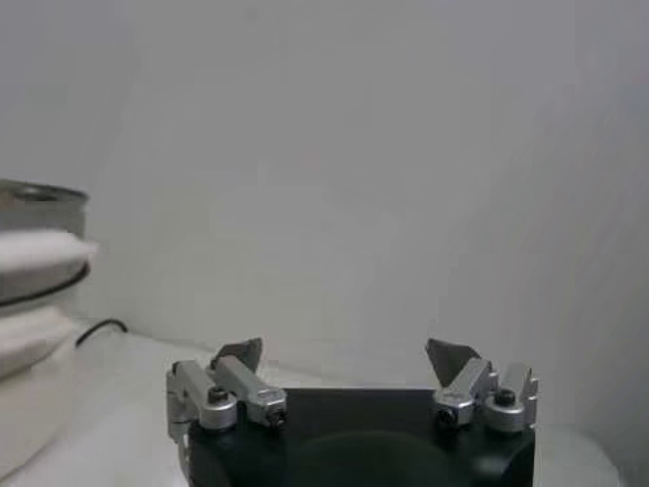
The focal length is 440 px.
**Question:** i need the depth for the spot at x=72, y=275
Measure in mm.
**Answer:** About 365 mm

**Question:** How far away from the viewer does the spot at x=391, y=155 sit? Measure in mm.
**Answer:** About 526 mm

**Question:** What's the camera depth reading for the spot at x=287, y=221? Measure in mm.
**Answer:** About 574 mm

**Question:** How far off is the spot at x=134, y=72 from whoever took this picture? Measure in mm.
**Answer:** About 622 mm

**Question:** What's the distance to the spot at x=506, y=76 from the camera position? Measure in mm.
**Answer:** About 481 mm

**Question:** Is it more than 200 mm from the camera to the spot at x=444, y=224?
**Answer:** Yes

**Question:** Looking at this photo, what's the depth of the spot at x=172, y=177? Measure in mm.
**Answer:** About 622 mm

